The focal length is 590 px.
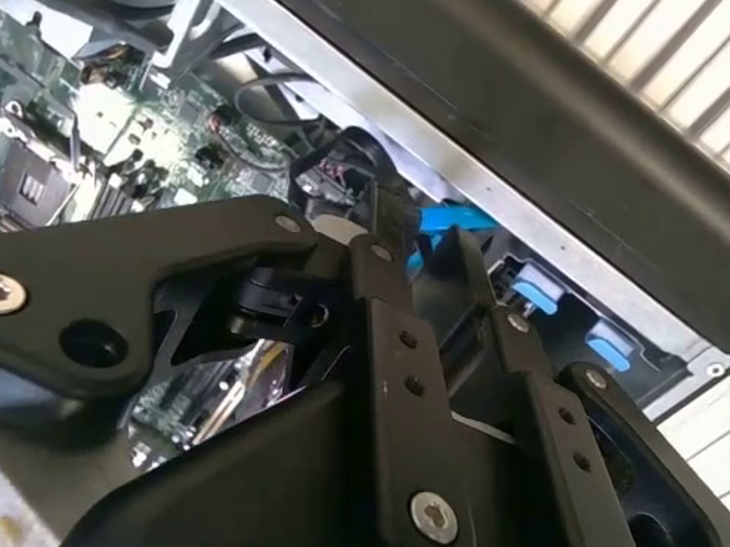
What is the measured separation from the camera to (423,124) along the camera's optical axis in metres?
0.166

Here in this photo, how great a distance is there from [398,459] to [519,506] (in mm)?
24

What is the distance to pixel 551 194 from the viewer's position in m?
0.163

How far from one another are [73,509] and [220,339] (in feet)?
0.161

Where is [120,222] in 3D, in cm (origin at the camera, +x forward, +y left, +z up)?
(9.4, 3.8, 0.8)

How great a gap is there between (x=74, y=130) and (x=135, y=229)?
0.299 meters

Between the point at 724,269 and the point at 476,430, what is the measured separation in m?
0.110

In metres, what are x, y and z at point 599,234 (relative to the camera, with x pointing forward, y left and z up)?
(0.164, -0.067, 0.011)

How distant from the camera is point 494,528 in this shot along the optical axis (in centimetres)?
7.8

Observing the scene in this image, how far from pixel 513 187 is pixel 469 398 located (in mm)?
74

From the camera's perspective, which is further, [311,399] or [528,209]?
[528,209]

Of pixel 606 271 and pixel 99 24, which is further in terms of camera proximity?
pixel 99 24

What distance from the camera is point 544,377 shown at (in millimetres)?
113

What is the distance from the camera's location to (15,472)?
0.067 meters

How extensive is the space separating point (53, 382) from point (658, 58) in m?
0.304

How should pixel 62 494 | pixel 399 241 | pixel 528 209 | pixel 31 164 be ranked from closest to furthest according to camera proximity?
1. pixel 62 494
2. pixel 399 241
3. pixel 528 209
4. pixel 31 164

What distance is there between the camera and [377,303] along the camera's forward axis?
4.10 inches

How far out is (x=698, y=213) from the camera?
0.513 feet

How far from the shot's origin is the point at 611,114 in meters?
0.153

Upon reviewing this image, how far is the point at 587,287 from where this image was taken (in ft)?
0.568

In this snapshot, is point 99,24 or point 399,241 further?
point 99,24

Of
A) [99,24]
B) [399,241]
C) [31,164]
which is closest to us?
[399,241]

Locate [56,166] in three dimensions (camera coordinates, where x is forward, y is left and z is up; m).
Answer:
(0.393, 0.203, 0.071)
